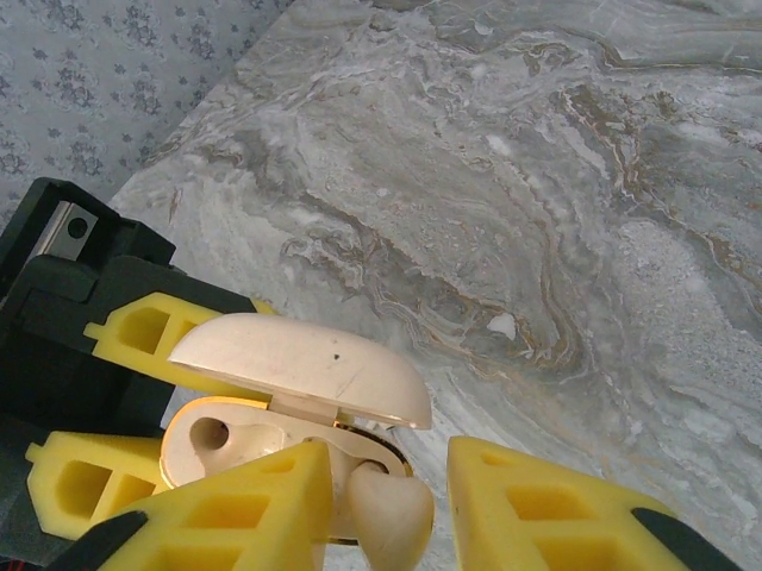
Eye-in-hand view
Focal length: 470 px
<question>For the small white fleck at (503, 324), what's the left/right correction for the gripper?</question>
<answer>Right by 3.4 inches</answer>
